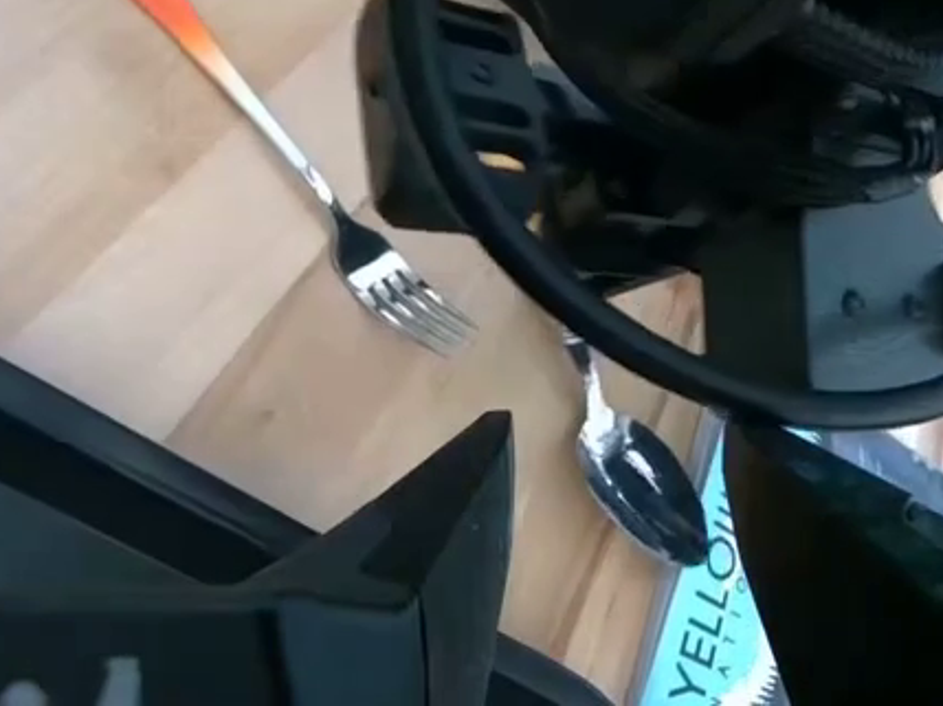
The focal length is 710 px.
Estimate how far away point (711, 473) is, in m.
0.27
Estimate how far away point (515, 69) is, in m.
0.14
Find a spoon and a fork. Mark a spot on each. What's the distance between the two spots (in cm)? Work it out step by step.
Spoon: pixel (631, 480), depth ≈ 24.8 cm
Fork: pixel (304, 166), depth ≈ 24.0 cm
Difference in the image plane ≈ 15.6 cm
Depth difference = 24.8 - 24.0 = 0.8 cm
Distance = √(difference in the image plane² + depth difference²) = √(15.6² + 0.8²) = 15.6 cm
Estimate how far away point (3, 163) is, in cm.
19.6
